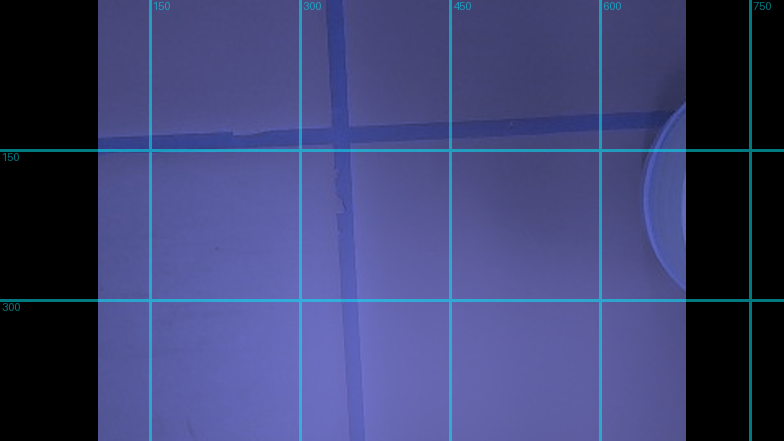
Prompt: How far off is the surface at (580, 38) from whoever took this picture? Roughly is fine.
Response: roughly 18 in

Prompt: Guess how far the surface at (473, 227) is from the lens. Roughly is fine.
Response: roughly 18 in

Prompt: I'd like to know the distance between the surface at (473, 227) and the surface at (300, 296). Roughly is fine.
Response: roughly 5 in

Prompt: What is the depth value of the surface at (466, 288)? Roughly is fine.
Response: roughly 18 in

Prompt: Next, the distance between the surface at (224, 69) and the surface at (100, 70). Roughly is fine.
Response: roughly 3 in

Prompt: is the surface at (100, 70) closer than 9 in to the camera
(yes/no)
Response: no

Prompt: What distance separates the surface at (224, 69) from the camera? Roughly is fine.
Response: roughly 18 in

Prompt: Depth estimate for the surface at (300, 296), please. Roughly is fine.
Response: roughly 18 in

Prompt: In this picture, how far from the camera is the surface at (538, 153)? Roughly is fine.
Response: roughly 18 in

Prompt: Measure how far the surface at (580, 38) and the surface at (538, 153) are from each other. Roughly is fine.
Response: roughly 3 in

